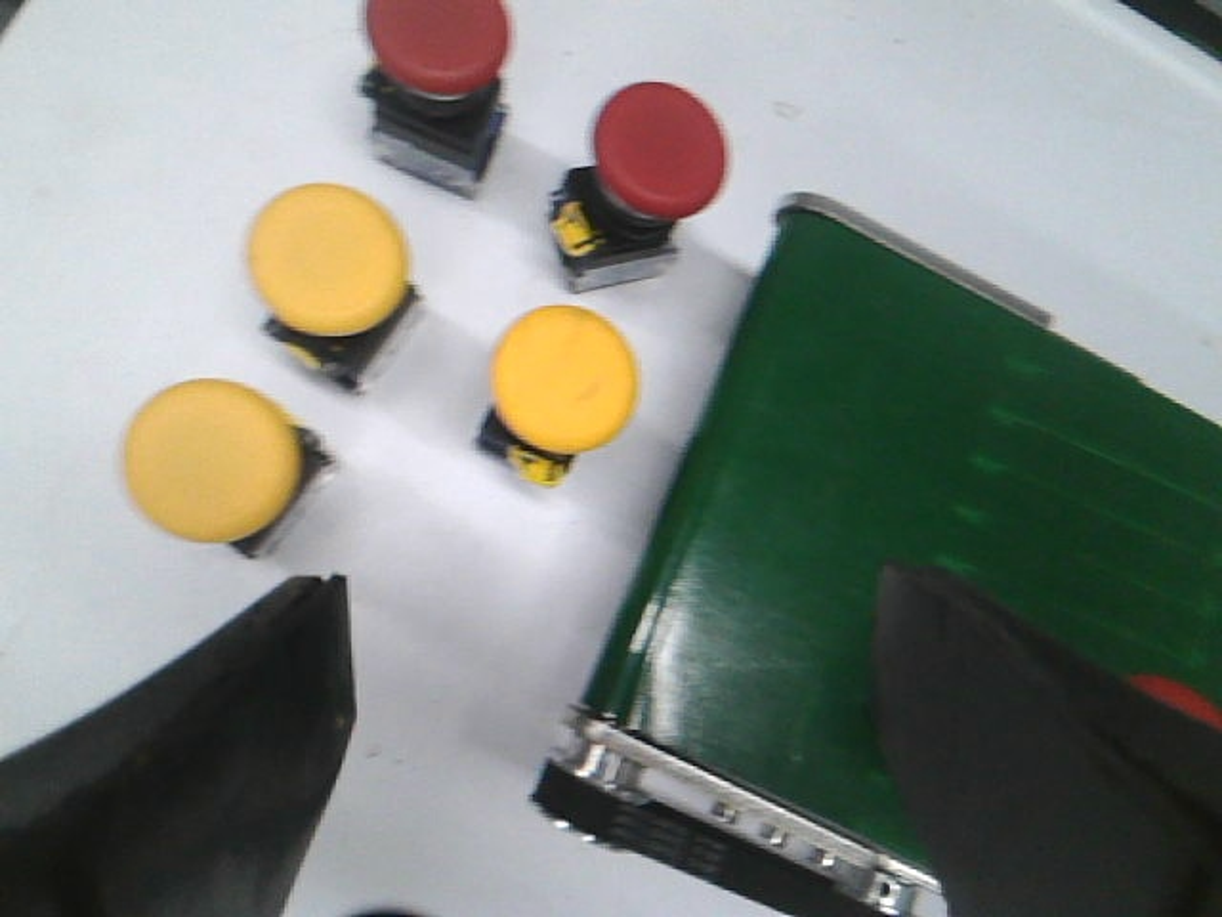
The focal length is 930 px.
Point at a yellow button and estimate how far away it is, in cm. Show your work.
Pixel: (214, 453)
Edges: (212, 381), (212, 541)
Apparent size = 541 − 381 = 160 px
Physical size ≈ 3.7 cm
Depth = focal length × physical size / apparent size = 930 × 3.7 / 160 = 21.5 cm
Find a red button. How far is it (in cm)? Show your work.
Pixel: (659, 144)
Edges: (660, 83), (660, 218)
Apparent size = 218 − 83 = 135 px
Physical size ≈ 3.7 cm
Depth = focal length × physical size / apparent size = 930 × 3.7 / 135 = 25.5 cm
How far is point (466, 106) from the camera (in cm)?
26.6
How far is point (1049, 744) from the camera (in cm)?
8.1
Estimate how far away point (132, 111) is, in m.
0.300
